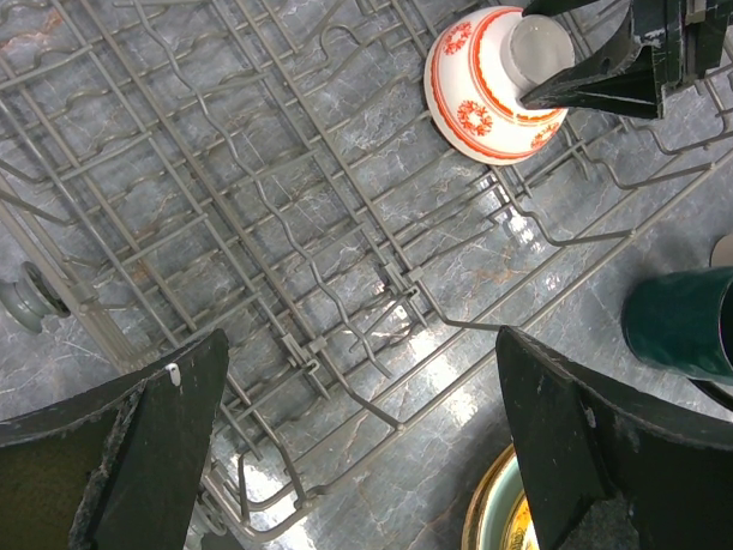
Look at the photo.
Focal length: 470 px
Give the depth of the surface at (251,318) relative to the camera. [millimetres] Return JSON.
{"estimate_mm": 305}
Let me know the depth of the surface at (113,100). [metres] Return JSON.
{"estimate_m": 0.290}
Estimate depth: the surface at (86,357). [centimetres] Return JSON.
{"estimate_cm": 27.6}
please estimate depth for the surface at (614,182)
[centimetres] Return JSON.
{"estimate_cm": 39.1}
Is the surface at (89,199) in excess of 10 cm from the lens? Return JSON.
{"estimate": true}
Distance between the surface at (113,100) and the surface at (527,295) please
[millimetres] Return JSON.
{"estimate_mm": 317}
